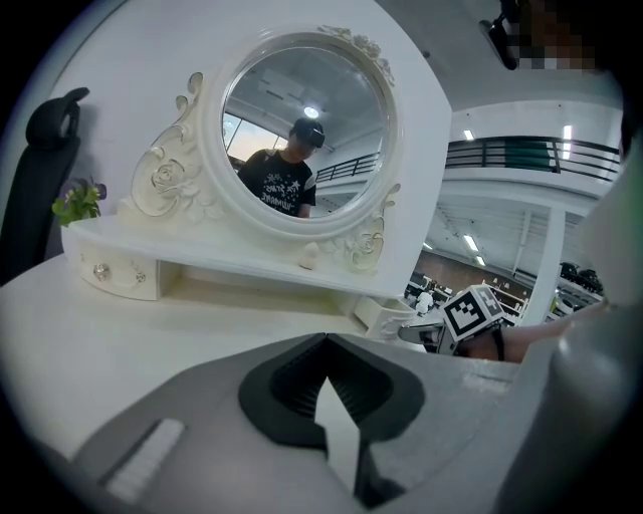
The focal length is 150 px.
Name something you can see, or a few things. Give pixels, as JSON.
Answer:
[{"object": "oval mirror", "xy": [302, 120]}]

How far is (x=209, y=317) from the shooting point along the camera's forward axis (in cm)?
19.2

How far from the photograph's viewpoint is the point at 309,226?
1.110ft

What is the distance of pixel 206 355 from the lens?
0.441ft

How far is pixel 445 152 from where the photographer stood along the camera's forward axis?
1.924 feet

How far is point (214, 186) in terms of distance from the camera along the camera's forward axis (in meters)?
0.231

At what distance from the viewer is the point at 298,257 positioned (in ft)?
1.068

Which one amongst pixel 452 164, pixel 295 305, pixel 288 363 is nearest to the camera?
pixel 288 363

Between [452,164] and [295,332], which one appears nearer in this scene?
[295,332]

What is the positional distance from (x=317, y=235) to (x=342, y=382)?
12.06 inches

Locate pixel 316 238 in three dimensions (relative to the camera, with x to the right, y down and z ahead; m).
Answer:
(-0.016, -0.044, 0.359)

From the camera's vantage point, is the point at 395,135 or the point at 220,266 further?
the point at 395,135

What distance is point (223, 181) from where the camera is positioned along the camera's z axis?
0.235m

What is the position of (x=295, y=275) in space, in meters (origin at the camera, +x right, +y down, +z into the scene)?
(-0.048, 0.032, 0.257)

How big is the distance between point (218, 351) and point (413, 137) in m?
0.793

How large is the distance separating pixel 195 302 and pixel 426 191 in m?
0.844

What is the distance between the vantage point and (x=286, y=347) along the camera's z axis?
0.082 meters

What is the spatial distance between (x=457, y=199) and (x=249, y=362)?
121.06 inches
